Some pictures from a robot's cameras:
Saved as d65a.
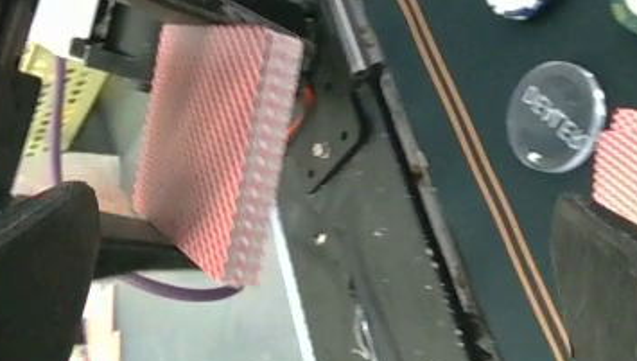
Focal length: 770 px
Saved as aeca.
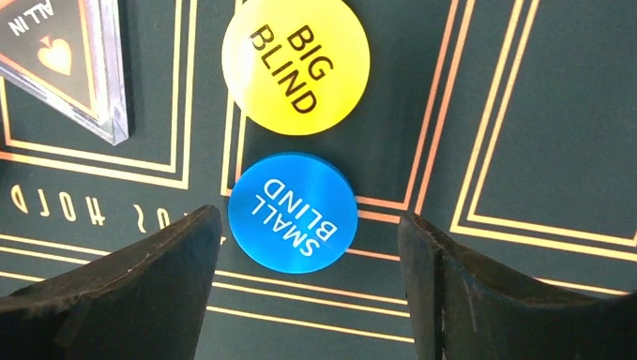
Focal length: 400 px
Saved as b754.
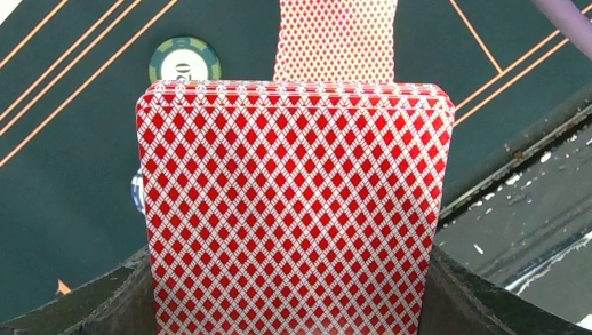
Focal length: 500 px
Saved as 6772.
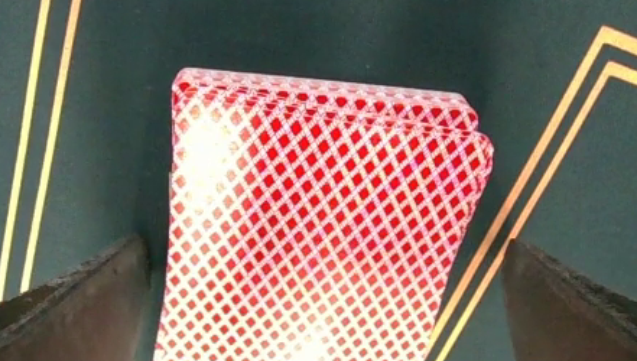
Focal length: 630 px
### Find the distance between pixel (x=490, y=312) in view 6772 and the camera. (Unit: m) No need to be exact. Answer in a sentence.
That's 0.16 m.

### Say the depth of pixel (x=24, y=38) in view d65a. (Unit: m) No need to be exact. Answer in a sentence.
I'd say 0.24 m.

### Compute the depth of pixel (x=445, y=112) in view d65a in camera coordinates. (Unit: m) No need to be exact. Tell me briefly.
Looks like 0.41 m.

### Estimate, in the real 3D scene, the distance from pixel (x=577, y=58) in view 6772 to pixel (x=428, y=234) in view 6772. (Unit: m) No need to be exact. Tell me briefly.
About 0.05 m apart.

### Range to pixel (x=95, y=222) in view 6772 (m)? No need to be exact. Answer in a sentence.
It's 0.15 m away.

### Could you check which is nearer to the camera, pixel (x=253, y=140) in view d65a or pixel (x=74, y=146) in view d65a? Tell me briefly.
Pixel (x=253, y=140) in view d65a, by the look of it.

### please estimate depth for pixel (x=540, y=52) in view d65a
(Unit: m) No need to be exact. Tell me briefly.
About 0.36 m.

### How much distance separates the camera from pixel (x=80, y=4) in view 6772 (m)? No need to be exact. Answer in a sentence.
I'd say 0.13 m.

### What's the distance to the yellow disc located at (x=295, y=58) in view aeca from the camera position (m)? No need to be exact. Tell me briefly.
0.13 m from the camera.

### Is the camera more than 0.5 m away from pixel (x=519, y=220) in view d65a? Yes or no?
No.

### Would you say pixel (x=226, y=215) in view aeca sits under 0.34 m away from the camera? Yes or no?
Yes.

